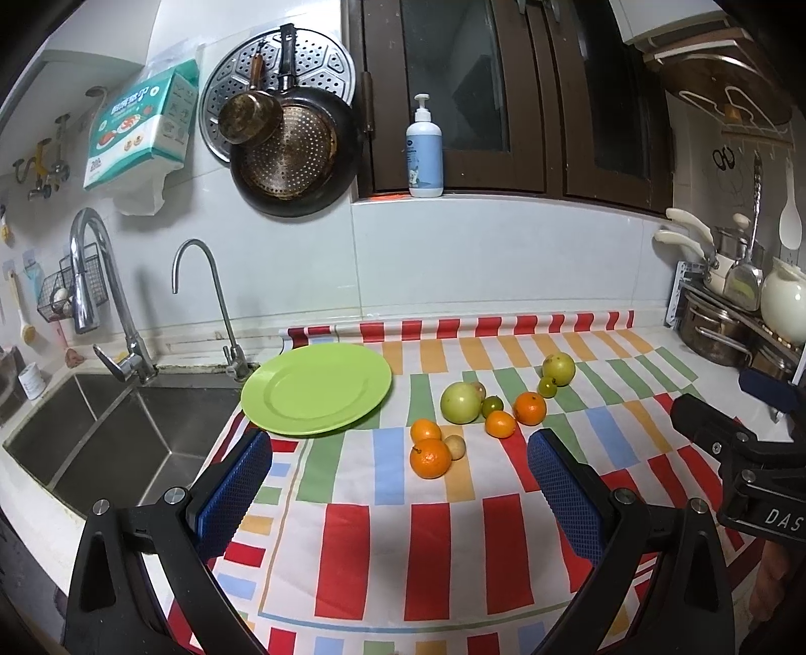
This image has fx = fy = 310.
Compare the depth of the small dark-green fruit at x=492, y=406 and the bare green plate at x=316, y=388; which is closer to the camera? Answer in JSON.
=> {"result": "small dark-green fruit"}
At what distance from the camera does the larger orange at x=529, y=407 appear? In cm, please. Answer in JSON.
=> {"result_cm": 33.6}
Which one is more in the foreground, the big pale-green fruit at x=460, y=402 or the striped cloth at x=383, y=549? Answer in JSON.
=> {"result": "striped cloth"}
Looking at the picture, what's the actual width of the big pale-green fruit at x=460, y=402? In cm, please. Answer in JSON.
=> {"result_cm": 5.0}
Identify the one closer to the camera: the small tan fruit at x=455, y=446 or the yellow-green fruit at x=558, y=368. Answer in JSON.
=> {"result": "small tan fruit"}
